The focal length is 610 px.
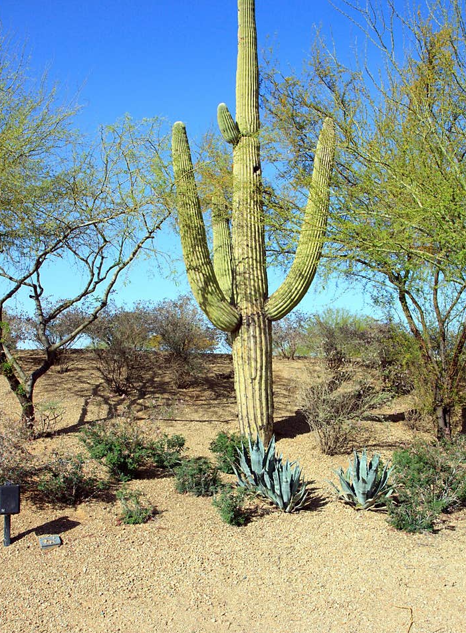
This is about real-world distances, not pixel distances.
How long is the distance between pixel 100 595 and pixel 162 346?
8613 mm

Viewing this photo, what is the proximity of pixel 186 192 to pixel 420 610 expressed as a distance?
6.54m

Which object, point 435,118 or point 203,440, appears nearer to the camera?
point 435,118

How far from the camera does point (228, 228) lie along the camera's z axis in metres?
10.3

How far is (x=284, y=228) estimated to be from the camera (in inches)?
278

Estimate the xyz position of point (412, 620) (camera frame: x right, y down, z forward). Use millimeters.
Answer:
(1416, 2400, 4793)

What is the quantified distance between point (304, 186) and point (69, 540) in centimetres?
650

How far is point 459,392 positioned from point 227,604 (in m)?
6.66

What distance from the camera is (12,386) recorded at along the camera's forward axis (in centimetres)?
966

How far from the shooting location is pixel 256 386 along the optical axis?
353 inches

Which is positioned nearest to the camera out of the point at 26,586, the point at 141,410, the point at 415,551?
the point at 26,586

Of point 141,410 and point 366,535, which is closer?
point 366,535

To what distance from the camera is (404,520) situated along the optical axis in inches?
255

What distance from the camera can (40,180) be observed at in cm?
1011

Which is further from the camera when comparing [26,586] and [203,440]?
[203,440]

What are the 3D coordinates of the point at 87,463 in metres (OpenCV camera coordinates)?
(-1.84, 1.86, 7.71)

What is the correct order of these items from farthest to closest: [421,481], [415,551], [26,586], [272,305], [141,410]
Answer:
[141,410], [272,305], [421,481], [415,551], [26,586]

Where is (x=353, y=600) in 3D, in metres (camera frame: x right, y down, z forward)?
(1.01, 2.38, 5.10)

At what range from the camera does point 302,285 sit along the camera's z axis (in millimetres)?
9088

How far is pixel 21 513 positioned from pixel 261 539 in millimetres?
2490

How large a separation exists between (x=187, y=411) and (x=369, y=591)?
611 cm

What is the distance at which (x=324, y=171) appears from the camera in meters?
8.67

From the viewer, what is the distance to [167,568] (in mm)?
5472
